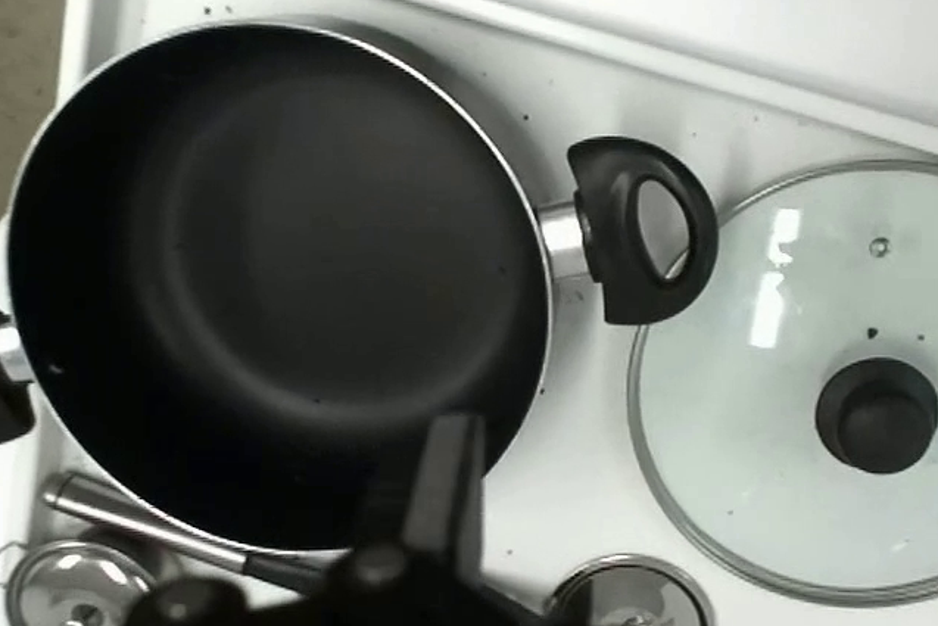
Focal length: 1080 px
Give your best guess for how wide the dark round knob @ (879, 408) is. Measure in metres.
0.06
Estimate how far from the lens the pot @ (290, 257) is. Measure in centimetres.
60
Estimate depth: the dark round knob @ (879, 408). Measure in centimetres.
55
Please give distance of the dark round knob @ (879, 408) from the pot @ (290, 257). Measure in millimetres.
328
